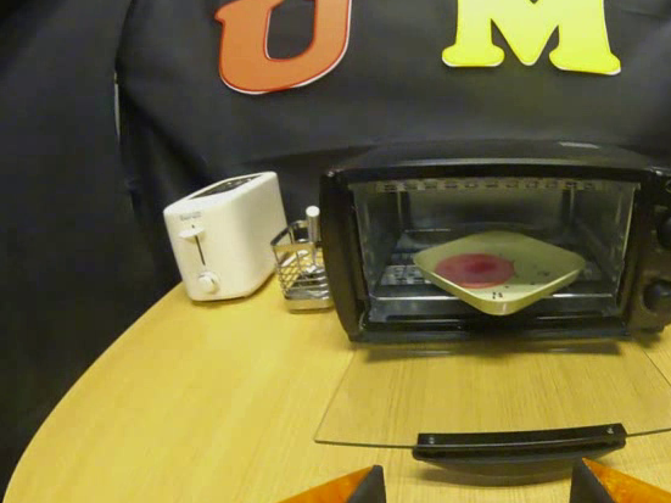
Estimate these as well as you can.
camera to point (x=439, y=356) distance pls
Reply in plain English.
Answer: The distance between the lens and point (x=439, y=356) is 33 centimeters.
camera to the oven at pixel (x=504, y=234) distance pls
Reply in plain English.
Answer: The distance between the lens and the oven at pixel (x=504, y=234) is 41 centimeters.
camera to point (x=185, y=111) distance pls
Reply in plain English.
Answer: The distance between the lens and point (x=185, y=111) is 72 centimeters.
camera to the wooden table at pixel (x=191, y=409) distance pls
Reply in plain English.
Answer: The distance between the lens and the wooden table at pixel (x=191, y=409) is 33 centimeters.
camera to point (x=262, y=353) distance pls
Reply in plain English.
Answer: The distance between the lens and point (x=262, y=353) is 40 centimeters.
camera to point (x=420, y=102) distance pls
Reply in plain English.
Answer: The distance between the lens and point (x=420, y=102) is 62 centimeters.
